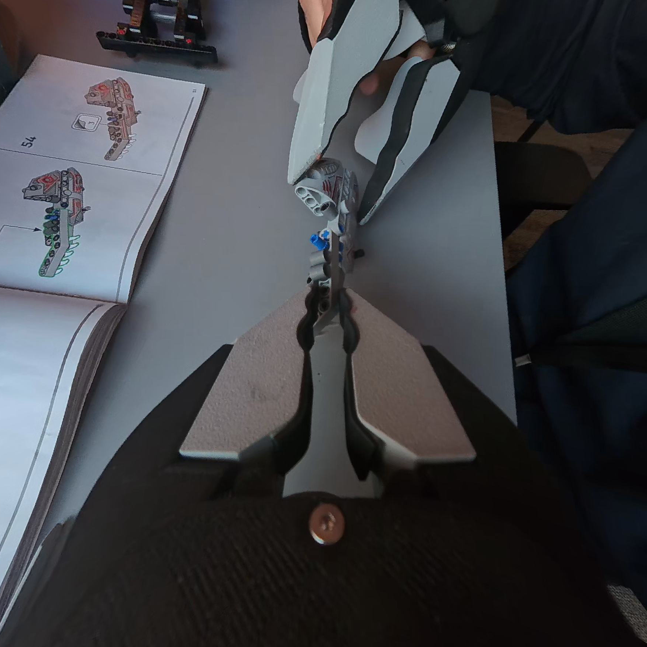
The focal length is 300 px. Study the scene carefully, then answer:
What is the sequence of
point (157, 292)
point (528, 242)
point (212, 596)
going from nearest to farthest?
point (212, 596), point (157, 292), point (528, 242)

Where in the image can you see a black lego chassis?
(160, 32)

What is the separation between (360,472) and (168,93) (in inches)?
12.00

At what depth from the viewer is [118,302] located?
0.574 feet

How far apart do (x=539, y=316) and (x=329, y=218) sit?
0.216 metres

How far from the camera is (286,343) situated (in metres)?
0.096

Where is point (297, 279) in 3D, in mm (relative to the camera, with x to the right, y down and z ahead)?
(-17, -29, 195)

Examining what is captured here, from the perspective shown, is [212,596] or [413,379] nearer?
[212,596]

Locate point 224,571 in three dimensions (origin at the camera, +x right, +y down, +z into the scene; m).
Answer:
(-0.015, 0.037, 0.046)

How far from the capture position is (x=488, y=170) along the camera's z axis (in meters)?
0.250

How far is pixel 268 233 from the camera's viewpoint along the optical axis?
203mm

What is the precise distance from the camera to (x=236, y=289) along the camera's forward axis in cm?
18.7

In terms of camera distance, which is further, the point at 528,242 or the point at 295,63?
the point at 528,242

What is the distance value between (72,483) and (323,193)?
191 mm

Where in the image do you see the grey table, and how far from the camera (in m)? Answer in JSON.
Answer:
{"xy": [225, 212], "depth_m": 0.205}

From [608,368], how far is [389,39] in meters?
0.243

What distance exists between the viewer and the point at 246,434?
0.227 ft

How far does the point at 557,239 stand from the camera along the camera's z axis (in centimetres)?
26.0

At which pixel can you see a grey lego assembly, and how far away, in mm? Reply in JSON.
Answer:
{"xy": [321, 197], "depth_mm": 169}

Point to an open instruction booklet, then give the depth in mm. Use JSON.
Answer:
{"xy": [72, 178], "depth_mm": 197}

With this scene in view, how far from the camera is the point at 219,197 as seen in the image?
0.208 m
